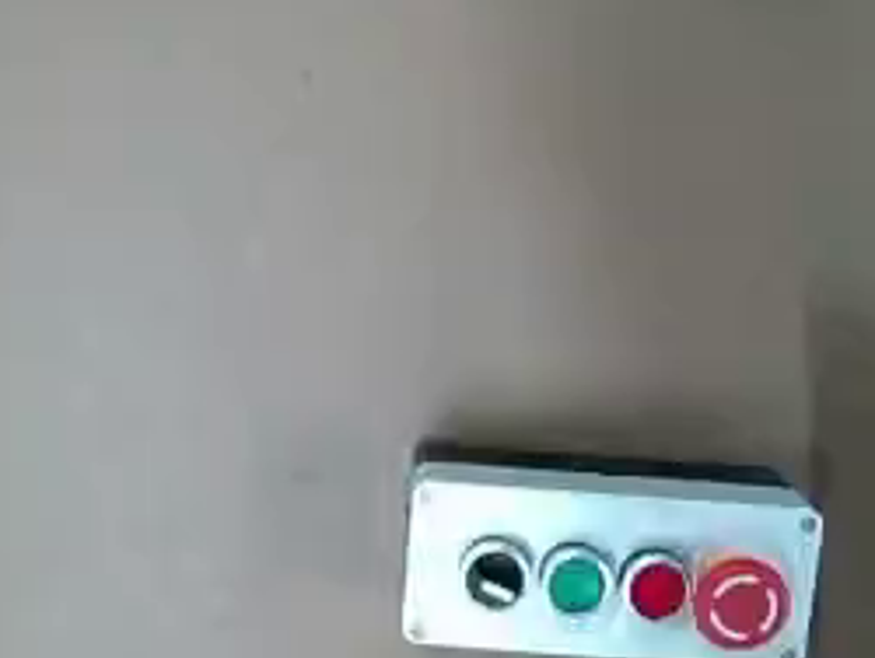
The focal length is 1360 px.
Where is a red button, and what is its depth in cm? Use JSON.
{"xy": [740, 593], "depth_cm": 54.6}
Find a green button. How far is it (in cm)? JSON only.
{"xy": [579, 579], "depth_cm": 55.3}
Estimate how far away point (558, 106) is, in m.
0.595
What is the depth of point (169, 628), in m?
0.636
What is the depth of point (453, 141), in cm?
59.7
